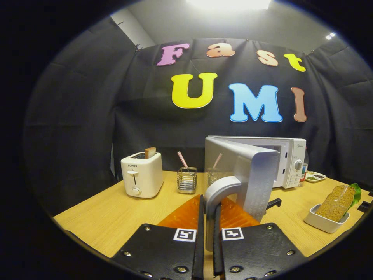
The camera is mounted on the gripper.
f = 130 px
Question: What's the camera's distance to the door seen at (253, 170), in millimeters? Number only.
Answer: 100

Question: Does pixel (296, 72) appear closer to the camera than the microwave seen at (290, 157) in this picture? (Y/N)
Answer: N

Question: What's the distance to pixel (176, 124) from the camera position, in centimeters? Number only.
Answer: 79.3

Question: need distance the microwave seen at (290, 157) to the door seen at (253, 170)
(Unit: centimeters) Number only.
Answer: 42.3

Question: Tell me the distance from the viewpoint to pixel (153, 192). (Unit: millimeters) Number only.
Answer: 422

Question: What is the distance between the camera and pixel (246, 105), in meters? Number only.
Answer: 0.691

